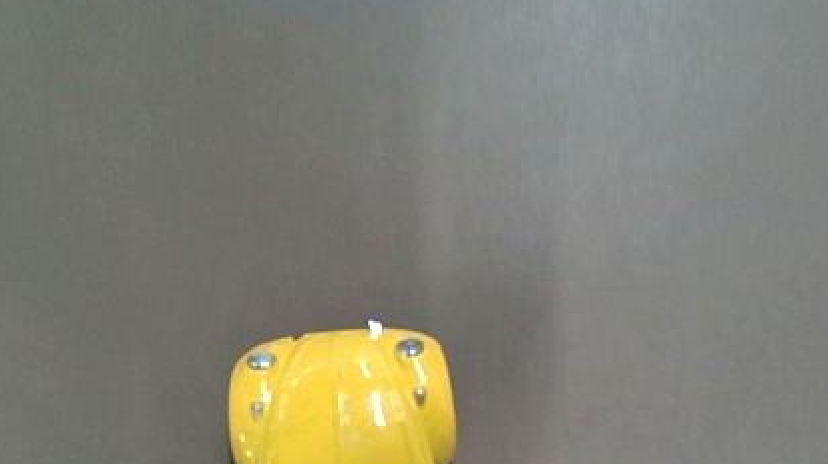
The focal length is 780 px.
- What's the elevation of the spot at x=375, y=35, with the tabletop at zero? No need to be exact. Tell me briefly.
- The spot at x=375, y=35 is 0 cm above the tabletop.
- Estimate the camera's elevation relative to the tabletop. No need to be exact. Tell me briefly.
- The camera is 17 cm above the tabletop.
